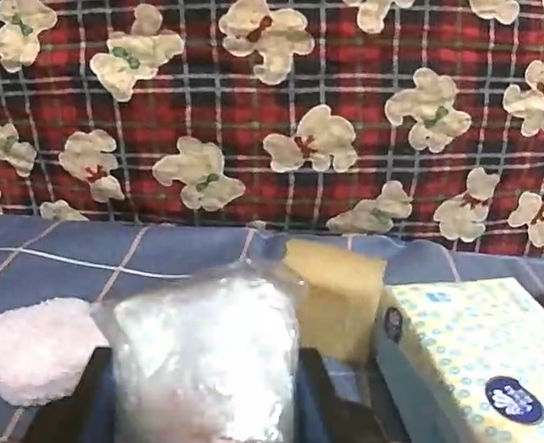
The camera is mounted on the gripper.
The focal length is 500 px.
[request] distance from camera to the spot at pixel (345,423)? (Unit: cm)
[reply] 9.1 centimetres
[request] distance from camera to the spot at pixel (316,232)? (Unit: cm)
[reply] 45.1 centimetres
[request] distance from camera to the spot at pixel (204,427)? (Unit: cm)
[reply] 9.8 centimetres
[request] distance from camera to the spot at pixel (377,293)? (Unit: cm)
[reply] 26.7 centimetres
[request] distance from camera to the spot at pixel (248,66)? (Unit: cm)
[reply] 37.9 centimetres
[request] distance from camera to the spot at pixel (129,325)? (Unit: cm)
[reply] 11.1 centimetres
